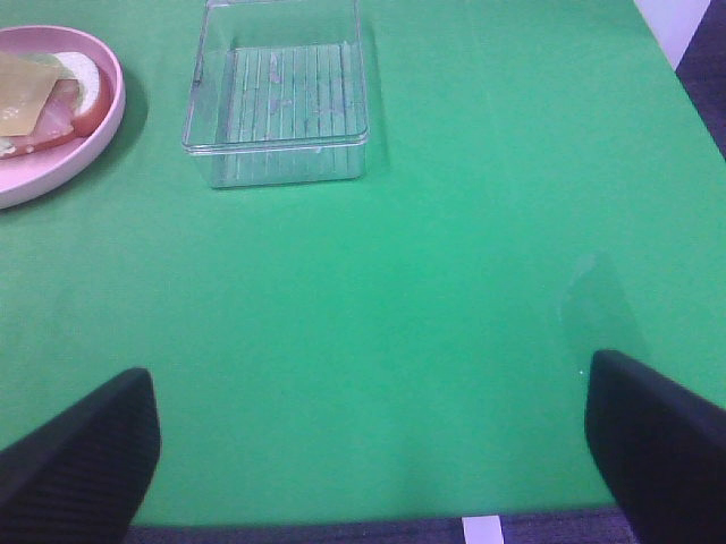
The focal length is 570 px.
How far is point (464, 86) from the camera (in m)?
0.49
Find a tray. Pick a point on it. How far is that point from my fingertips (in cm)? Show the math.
Where the fingertips would meet: at (364, 399), depth ~ 12.0 cm
Tray: at (278, 158), depth ~ 41.2 cm
Ahead = object depth - fingertip depth = 41.2 - 12.0 = 29.2 cm
Right of the fingertips ~ -6.2 cm
Down from the fingertips ~ -10.0 cm
Distance = sqrt(ahead**2 + right**2 + down**2) = sqrt(29.2**2 + (-6.2)**2 + (-10.0)**2) = 31.5 cm
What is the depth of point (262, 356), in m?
0.36
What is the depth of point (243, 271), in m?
0.39
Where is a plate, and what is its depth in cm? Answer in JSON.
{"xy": [69, 153], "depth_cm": 45.0}
